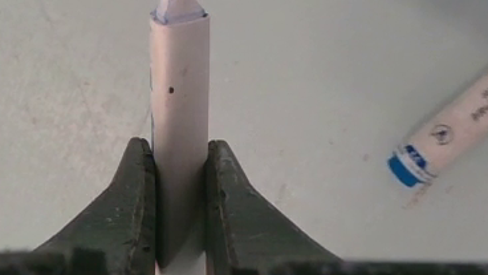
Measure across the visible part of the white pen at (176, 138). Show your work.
Physical span ≈ 1.2 cm
Opposite edges: (151, 138), (207, 138)
Span in the image = 207 − 151 = 56 px
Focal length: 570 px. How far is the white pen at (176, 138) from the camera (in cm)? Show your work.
Depth = focal length × physical span / span in the image = 570 × 1.2 / 56 = 12.2 cm
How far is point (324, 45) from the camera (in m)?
0.217
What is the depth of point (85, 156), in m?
0.270
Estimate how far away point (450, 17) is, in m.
0.198
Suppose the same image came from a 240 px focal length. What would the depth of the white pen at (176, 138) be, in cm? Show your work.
Depth = focal length × physical span / span in the image = 240 × 1.2 / 56 = 5.1 cm
